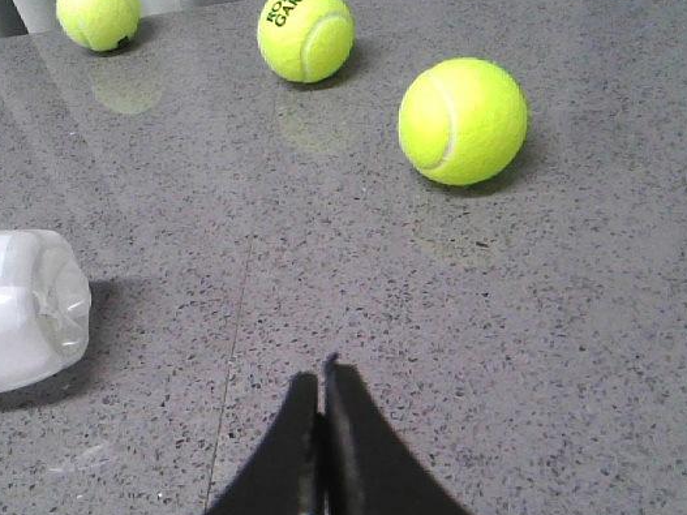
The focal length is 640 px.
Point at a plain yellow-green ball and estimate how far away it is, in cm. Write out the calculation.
Position in the image: (464, 112)
Opposite edges: (416, 167), (508, 75)
Size in the image = sqrt((508 - 416)^2 + (167 - 75)^2) = 130 px
Real size ≈ 6.5 cm
Depth = focal length * real size / size in the image = 640 * 6.5 / 130 = 32.0 cm
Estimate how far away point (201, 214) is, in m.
0.382
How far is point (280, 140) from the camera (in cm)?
42.5
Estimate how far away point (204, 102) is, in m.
0.478
